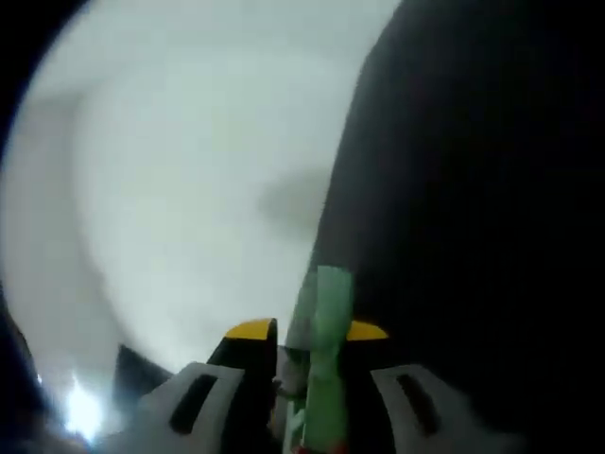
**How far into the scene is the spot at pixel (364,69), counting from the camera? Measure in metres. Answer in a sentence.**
The spot at pixel (364,69) is at a depth of 0.393 m.

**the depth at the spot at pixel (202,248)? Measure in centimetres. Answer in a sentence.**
The spot at pixel (202,248) lies at roughly 75.4 cm from the camera.

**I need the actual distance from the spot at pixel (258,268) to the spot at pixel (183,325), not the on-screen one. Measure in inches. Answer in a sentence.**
The direct distance between the spot at pixel (258,268) and the spot at pixel (183,325) works out to 32.1 in.

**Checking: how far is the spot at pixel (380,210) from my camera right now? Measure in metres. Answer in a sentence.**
From the lens, the spot at pixel (380,210) is about 0.187 m away.

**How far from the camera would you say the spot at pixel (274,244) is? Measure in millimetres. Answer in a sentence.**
Measured from the camera, the spot at pixel (274,244) is 736 mm away.

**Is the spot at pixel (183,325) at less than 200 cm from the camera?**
yes

